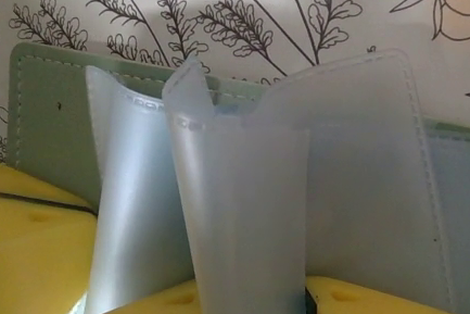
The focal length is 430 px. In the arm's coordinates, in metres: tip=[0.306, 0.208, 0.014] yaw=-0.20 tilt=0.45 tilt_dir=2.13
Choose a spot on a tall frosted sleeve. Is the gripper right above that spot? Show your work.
Tall frosted sleeve: pixel (240, 220)
Spot straight below the gripper: (263, 293)
Gap right in the picture ≈ 0.000 m
Gap up in the picture ≈ 0.021 m
Picture right, in the arm's axes = (cos(yaw), sin(yaw)) = (cos(-0.20), sin(-0.20)) = (0.980, -0.199)
Picture up, in the arm's axes = (-sin(yaw), cos(yaw)) = (0.199, 0.980)
Move = gap right · picture right + gap up · picture up = 0.000 · (0.980, -0.199) + 0.021 · (0.199, 0.980) = (0.004, 0.021) m
Target = tip + move = (0.306, 0.208) + (0.004, 0.021) = (0.310, 0.229) m
Length of the move = √(0.004² + 0.021²) = 0.021 m
Lined up (within 0.02 m)? 0.021 ≥ 0.02, so no
